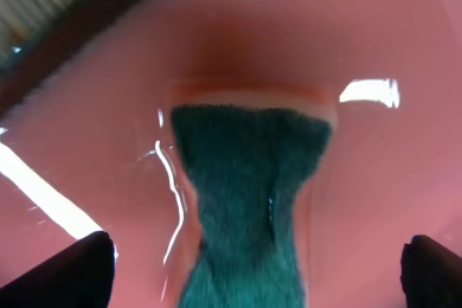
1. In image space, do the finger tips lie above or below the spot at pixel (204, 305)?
above
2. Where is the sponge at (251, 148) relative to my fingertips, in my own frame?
left 0.1 centimeters / up 1.4 centimeters / forward 2.6 centimeters
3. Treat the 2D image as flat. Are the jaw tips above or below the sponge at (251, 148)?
below
